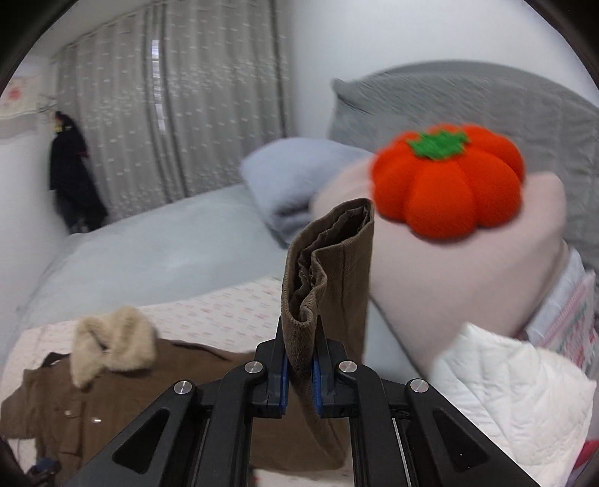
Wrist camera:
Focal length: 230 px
**Question:** Work out whether the pink pillow @ (449, 270) or the surface at (380, 266) is the more distant one.
**Answer:** Farther: the surface at (380, 266)

**Question:** how far apart the pink pillow @ (449, 270) and the jacket @ (124, 378)
Give it in centimetres.
**Answer:** About 63.8 cm apart.

**Question:** For the surface at (232, 242) and the jacket @ (124, 378), which is farther from the camera?
**Answer:** The farther one is the surface at (232, 242).

**Question:** Give the depth of the surface at (451, 369) relative to the camera. Give it in centimetres.
**Answer:** Around 23.2 cm.

**Question:** Between the orange pumpkin cushion @ (449, 180) and the surface at (237, 71), which is further from where the shot was taken?
**Answer:** The farther one is the surface at (237, 71).

**Question:** Judging from the image, how far is the surface at (237, 71) from the orange pumpkin cushion @ (449, 180), in centimetres?
**Answer:** roughly 220.1 cm

**Question:** Estimate the distance that separates the surface at (114, 229) and the surface at (157, 93). Give it in centimetres.
**Answer:** ~134.1 cm

**Question:** Give me the depth of the surface at (217, 269). Give it in centimetres.
**Answer:** It's 67.9 cm away.

